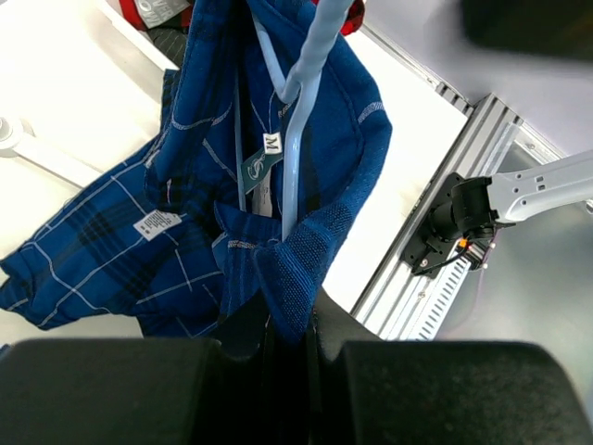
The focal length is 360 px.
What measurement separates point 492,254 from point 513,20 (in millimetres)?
396

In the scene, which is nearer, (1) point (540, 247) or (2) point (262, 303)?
(2) point (262, 303)

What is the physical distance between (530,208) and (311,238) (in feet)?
1.519

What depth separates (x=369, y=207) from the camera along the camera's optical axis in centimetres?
61.1

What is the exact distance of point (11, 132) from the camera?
47.6 centimetres

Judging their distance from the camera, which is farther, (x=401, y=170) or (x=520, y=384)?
(x=401, y=170)

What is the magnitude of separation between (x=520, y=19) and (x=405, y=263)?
17.46 inches

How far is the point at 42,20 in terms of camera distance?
1.800 feet

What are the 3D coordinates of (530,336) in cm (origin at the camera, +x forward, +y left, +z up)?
(63.1, -41.1, -19.5)

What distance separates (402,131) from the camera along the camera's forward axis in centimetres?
66.1

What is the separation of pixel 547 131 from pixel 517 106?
79 mm

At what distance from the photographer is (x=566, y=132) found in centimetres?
69.7

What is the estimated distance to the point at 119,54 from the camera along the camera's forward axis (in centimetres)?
56.5

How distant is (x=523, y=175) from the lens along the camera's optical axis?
453 millimetres

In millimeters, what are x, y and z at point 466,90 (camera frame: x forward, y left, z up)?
(745, -351, 282)

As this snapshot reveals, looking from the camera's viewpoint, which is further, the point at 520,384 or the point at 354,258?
the point at 354,258

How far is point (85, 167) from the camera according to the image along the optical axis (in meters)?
0.498

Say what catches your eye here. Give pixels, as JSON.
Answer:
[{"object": "light-blue hanger", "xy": [301, 111]}]
